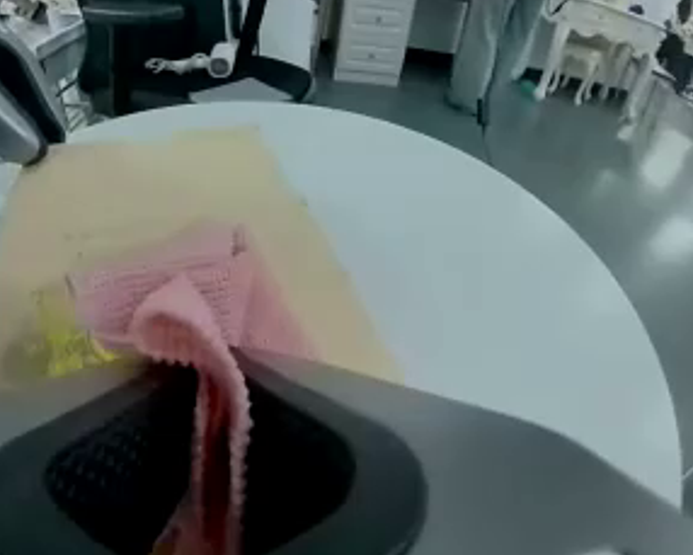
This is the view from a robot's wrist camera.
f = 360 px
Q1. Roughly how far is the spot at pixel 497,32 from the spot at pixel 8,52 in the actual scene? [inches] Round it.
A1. 86 in

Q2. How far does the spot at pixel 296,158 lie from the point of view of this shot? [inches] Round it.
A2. 12 in

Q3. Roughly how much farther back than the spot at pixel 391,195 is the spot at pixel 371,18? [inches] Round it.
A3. 60 in

